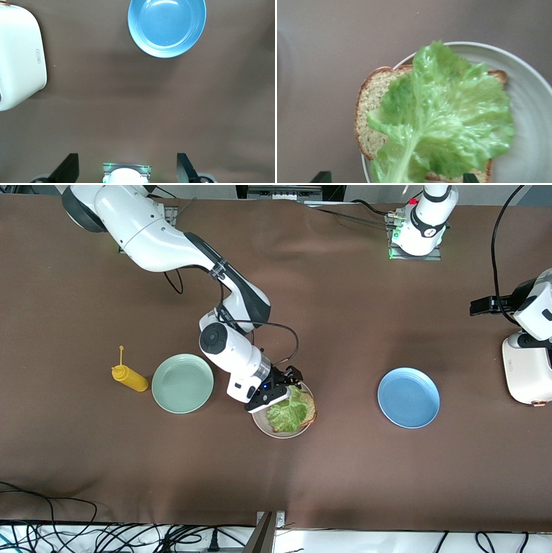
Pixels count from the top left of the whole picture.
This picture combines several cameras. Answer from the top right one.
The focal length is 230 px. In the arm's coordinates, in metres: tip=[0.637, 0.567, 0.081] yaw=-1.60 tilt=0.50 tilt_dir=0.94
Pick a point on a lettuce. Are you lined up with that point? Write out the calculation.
Lettuce: at (453, 113)
Spot straight below the gripper: (419, 170)
Offset right in the image ~ 0.032 m
Offset up in the image ~ 0.049 m
Image right, in the arm's axes = (cos(yaw), sin(yaw)) = (cos(-1.60), sin(-1.60)) = (-0.029, -1.000)
Image up, in the arm's axes = (-sin(yaw), cos(yaw)) = (1.000, -0.029)
Move = offset right * image right + offset up * image up = 0.032 * (-0.029, -1.000) + 0.049 * (1.000, -0.029) = (0.048, -0.033) m
Target = tip + move = (0.637, 0.567) + (0.048, -0.033) = (0.685, 0.534) m
Distance to move = sqrt(0.048**2 + (-0.033)**2) = 0.058 m
Lined up (within 0.02 m)? 0.058 >= 0.02, so no
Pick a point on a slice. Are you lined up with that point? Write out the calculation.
Slice: at (368, 95)
Spot straight below the gripper: (419, 170)
Offset right in the image ~ -0.054 m
Offset up in the image ~ 0.070 m
Image right, in the arm's axes = (cos(yaw), sin(yaw)) = (cos(-1.60), sin(-1.60)) = (-0.029, -1.000)
Image up, in the arm's axes = (-sin(yaw), cos(yaw)) = (1.000, -0.029)
Move = offset right * image right + offset up * image up = -0.054 * (-0.029, -1.000) + 0.070 * (1.000, -0.029) = (0.072, 0.052) m
Target = tip + move = (0.637, 0.567) + (0.072, 0.052) = (0.709, 0.619) m
Distance to move = sqrt(0.072**2 + 0.052**2) = 0.089 m
Lined up (within 0.02 m)? 0.089 >= 0.02, so no
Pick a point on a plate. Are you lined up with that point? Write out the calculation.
Plate: at (540, 154)
Spot straight below the gripper: (419, 170)
Offset right in the image ~ 0.099 m
Offset up in the image ~ 0.013 m
Image right, in the arm's axes = (cos(yaw), sin(yaw)) = (cos(-1.60), sin(-1.60)) = (-0.029, -1.000)
Image up, in the arm's axes = (-sin(yaw), cos(yaw)) = (1.000, -0.029)
Move = offset right * image right + offset up * image up = 0.099 * (-0.029, -1.000) + 0.013 * (1.000, -0.029) = (0.010, -0.099) m
Target = tip + move = (0.637, 0.567) + (0.010, -0.099) = (0.647, 0.468) m
Distance to move = sqrt(0.010**2 + (-0.099)**2) = 0.100 m
Lined up (within 0.02 m)? 0.100 >= 0.02, so no
